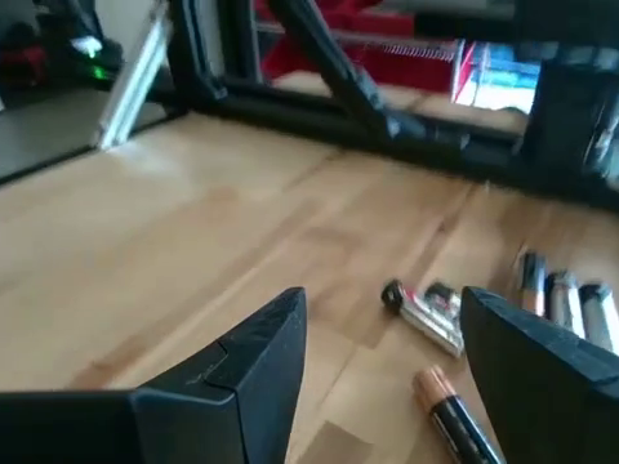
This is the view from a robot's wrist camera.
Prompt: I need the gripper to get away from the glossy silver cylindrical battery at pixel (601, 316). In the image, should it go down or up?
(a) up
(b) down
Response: a

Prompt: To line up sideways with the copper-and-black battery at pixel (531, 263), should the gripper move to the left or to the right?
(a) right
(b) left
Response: a

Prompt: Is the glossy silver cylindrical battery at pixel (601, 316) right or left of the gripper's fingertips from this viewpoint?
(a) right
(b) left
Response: a

